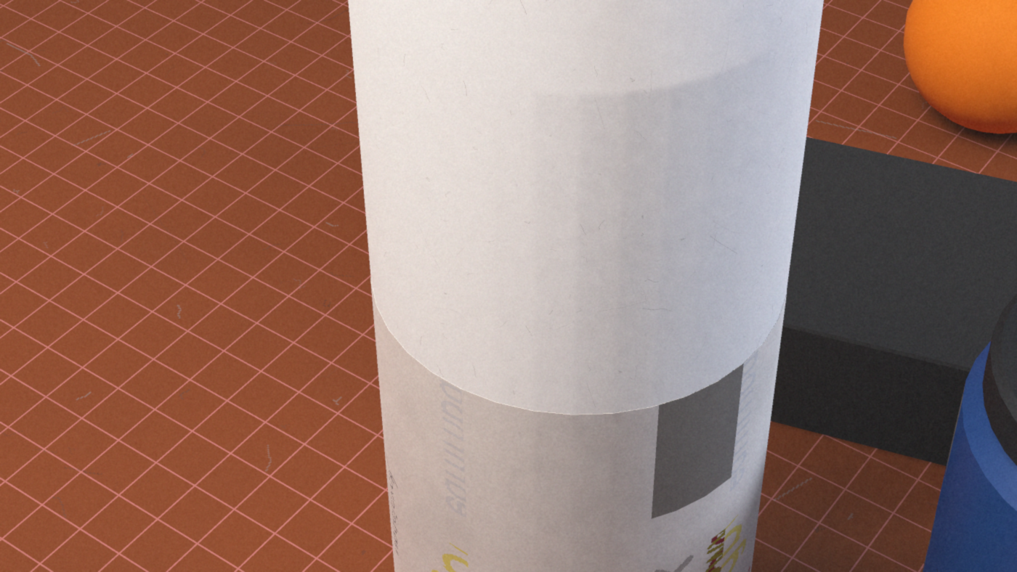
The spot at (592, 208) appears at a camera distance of 32cm.
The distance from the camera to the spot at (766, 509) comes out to 54cm.
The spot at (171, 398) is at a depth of 57cm.
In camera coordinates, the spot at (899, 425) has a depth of 55cm.
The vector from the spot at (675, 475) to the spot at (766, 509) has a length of 17cm.
